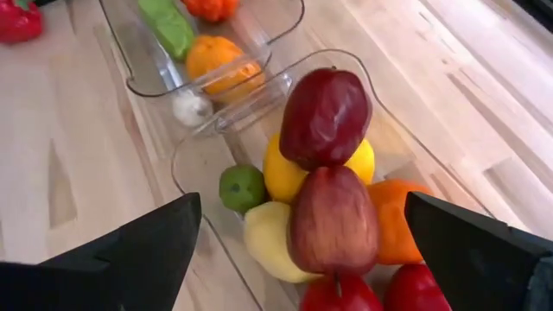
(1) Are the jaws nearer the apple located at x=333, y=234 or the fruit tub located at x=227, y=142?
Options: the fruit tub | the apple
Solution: the apple
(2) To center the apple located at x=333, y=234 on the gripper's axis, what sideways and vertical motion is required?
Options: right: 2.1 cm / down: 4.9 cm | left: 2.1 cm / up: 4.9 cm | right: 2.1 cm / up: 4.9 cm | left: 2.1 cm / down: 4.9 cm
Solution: right: 2.1 cm / down: 4.9 cm
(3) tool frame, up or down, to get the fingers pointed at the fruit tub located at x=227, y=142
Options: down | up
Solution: down
